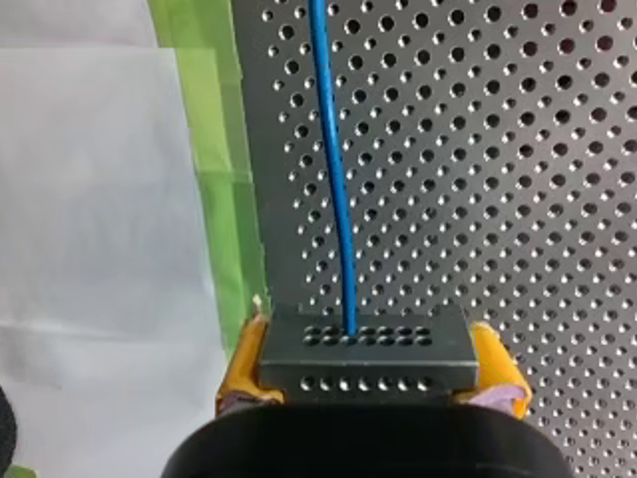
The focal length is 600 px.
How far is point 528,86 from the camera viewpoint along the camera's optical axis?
1.151 feet

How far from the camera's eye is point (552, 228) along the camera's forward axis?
15.13 inches

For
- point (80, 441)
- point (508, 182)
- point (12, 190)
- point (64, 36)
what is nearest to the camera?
point (508, 182)

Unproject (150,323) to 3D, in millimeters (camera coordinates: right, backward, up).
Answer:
(-140, -511, -71)

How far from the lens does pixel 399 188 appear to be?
39.9 cm

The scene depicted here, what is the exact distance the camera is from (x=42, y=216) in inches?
19.27

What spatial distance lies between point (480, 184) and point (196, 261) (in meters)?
0.221

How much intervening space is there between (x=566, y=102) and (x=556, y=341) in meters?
0.175

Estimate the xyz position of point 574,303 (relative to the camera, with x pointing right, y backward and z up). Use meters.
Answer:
(0.178, -0.406, -0.045)

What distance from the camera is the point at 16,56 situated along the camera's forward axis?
420 millimetres

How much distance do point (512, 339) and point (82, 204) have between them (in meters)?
0.339

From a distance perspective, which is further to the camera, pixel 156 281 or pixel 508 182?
pixel 156 281

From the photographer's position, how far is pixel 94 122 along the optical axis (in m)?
0.431

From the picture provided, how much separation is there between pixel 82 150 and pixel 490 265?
30.2 cm

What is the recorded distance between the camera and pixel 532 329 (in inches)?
16.76

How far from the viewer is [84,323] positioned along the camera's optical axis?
1.767 feet

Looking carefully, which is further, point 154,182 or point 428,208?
point 154,182

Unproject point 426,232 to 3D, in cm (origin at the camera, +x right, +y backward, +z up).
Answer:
(7.4, -40.6, 0.5)

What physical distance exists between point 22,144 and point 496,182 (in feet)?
1.114

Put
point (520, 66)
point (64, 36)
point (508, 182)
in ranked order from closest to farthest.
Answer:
point (520, 66), point (508, 182), point (64, 36)

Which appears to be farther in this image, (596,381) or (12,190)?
(12,190)

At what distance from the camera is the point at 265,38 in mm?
370

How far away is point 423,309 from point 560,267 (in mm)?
101
